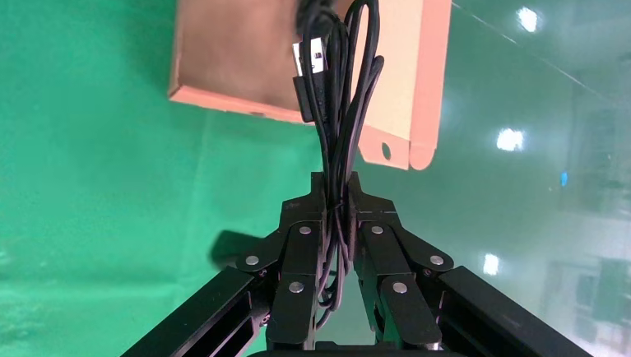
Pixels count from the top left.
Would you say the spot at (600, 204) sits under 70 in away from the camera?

yes

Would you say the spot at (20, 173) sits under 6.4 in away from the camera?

no

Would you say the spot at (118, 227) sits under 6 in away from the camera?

no

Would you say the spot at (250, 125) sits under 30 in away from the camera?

yes

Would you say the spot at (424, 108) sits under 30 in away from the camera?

yes

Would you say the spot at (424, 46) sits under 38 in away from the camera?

yes

